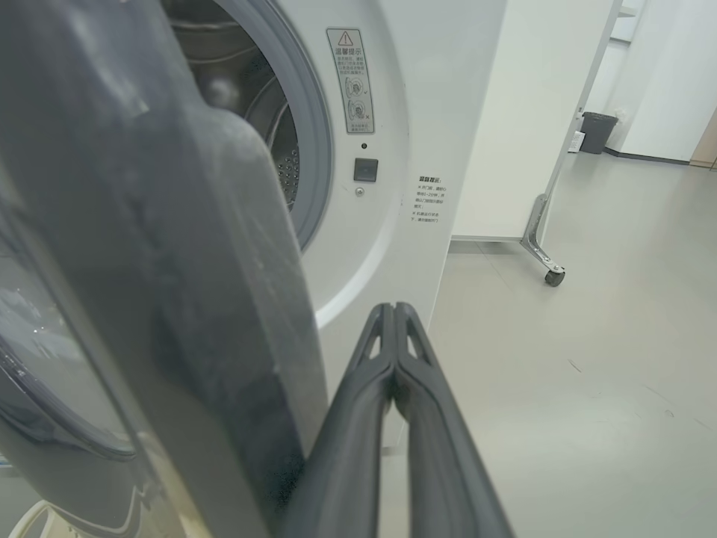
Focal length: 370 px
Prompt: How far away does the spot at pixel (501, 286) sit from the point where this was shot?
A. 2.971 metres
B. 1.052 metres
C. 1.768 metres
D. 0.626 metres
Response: B

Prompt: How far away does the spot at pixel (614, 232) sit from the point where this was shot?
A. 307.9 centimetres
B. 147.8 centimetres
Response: B

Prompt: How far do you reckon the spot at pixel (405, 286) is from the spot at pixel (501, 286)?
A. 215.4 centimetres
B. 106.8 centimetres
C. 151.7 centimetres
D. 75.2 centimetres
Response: D

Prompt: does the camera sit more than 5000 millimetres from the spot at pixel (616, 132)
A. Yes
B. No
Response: B

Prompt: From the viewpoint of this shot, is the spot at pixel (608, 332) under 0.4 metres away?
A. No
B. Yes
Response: A

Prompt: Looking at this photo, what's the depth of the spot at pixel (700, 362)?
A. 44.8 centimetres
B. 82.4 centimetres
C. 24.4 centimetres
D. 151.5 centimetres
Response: B

